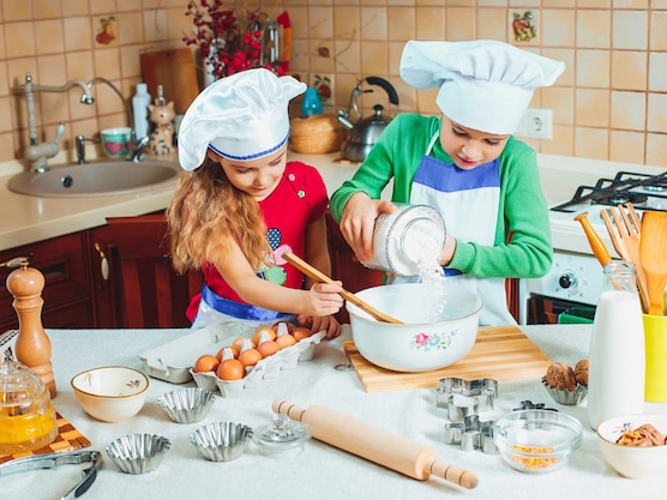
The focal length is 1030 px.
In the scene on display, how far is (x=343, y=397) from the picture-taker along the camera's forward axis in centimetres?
152

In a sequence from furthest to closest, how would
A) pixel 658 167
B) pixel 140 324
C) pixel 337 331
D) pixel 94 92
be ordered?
pixel 94 92, pixel 658 167, pixel 140 324, pixel 337 331

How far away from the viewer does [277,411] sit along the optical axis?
56.9 inches

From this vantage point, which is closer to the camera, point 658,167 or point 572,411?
point 572,411

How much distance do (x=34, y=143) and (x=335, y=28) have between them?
1.02 meters

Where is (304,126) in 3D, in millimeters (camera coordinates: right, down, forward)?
(-93, -392, 3272)

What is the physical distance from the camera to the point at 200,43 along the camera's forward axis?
10.8 ft

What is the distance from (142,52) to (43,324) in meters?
1.15

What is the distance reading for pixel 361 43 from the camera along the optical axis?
10.8ft

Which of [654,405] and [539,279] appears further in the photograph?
[539,279]

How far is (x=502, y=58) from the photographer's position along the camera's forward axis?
1.78m

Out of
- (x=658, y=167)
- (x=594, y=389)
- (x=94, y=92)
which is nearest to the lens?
(x=594, y=389)

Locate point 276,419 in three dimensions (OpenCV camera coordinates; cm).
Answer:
(-8, 23, 142)

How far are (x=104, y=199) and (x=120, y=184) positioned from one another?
1.46 feet

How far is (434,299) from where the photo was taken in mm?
1726

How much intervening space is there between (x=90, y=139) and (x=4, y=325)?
916 millimetres

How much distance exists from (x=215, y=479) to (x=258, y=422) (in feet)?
0.55

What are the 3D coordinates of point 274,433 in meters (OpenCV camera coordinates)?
(-0.08, 0.25, 1.38)

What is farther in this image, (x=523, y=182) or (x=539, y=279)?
(x=539, y=279)

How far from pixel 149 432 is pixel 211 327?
350 mm

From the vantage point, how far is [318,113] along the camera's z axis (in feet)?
11.2

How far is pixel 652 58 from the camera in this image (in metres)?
2.70

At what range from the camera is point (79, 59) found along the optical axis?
3.24 meters
